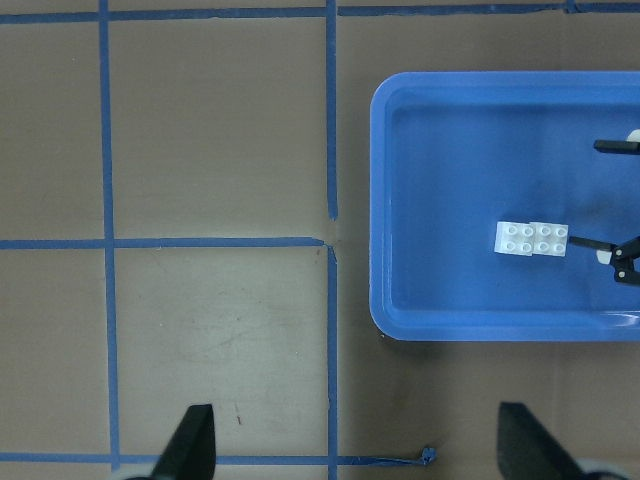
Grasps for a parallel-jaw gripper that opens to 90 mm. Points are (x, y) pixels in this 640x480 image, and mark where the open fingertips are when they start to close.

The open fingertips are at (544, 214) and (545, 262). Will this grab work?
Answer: Yes

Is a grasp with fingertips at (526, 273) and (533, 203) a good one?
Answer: Yes

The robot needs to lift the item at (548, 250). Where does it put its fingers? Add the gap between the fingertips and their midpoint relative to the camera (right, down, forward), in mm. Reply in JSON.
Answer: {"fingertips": [[525, 263], [528, 212]], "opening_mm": 54, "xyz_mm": [213, -4, 482]}

